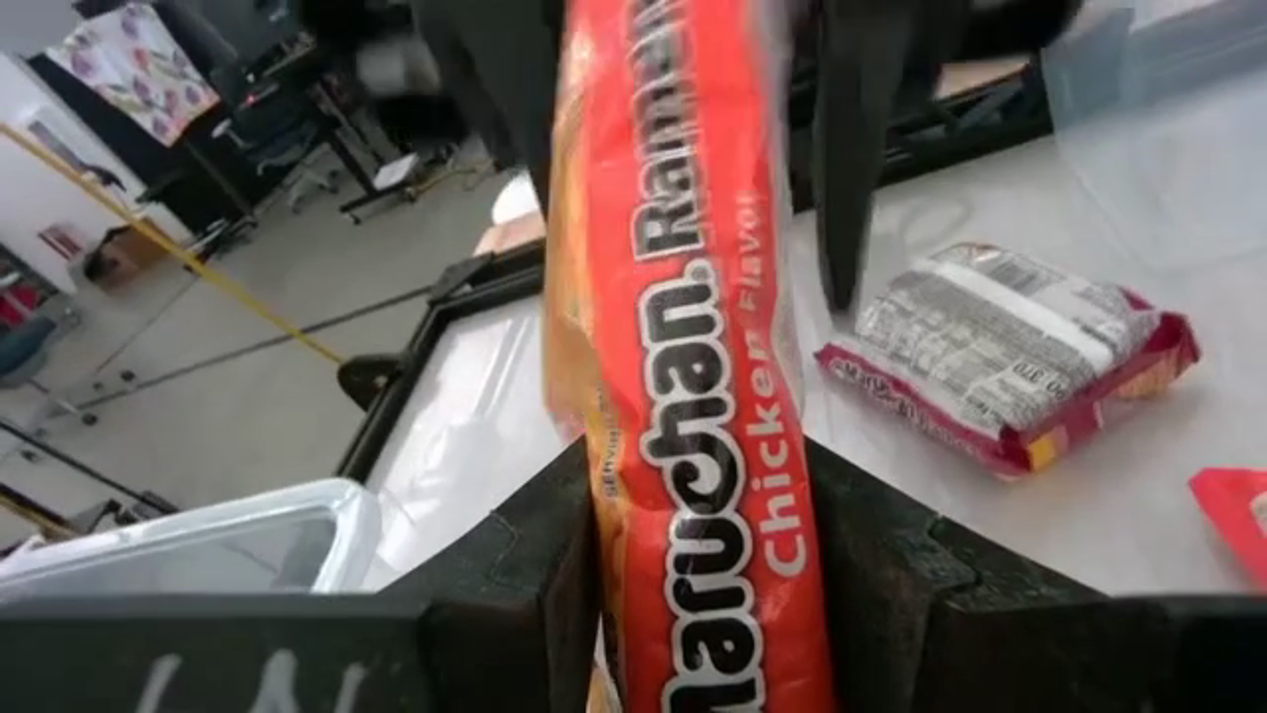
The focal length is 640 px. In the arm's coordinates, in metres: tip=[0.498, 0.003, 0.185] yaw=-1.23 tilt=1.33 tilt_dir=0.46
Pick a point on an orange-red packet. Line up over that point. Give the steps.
Orange-red packet: pixel (682, 397)
Spot straight below the gripper: (697, 474)
Gap right in the picture ≈ 0.009 m, ignoring height (the point only appears left of the landing spot because of the viewpoint)
Gap up in the picture ≈ -0.017 m, ignoring height (the point only appears above the landing spot because of the viewpoint)
Picture right, in the arm's axes = (cos(yaw), sin(yaw)) = (cos(-1.23), sin(-1.23)) = (0.334, -0.942)
Picture up, in the arm's axes = (-sin(yaw), cos(yaw)) = (0.942, 0.334)
Move = gap right × picture right + gap up × picture up = 0.009 × (0.334, -0.942) + (-0.017) × (0.942, 0.334) = (-0.013, -0.014) m
Target = tip + move = (0.498, 0.003) + (-0.013, -0.014) = (0.485, -0.011) m
Length of the move = √((-0.013)² + (-0.014)²) = 0.019 m
Already lined up (within 0.02 m)? 0.019 < 0.02, so yes
